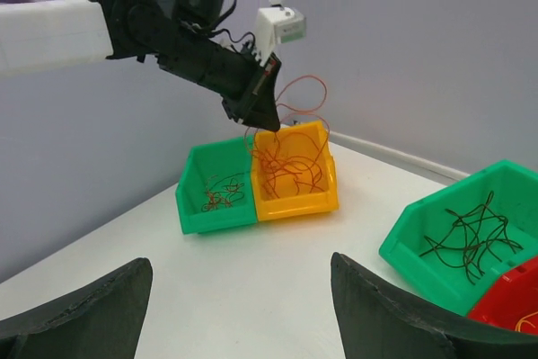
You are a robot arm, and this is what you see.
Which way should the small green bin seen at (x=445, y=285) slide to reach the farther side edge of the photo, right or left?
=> Left
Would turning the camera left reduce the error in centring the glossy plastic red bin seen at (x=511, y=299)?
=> No
